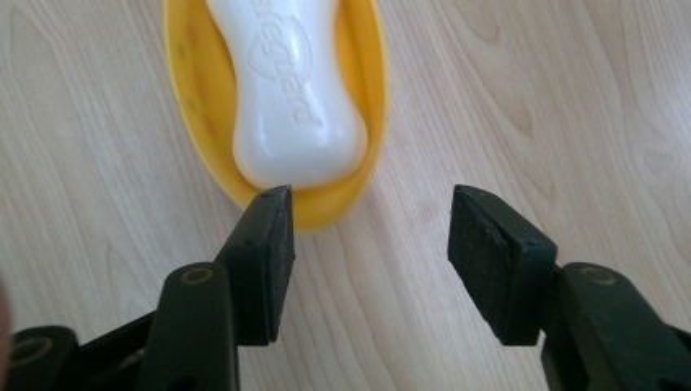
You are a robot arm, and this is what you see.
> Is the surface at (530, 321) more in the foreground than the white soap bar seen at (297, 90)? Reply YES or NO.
YES
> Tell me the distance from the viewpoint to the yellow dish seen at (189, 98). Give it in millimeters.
132
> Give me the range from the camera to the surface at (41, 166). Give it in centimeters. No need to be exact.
18
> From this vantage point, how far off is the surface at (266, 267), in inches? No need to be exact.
3
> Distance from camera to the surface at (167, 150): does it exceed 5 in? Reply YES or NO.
YES
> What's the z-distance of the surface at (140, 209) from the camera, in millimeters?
180
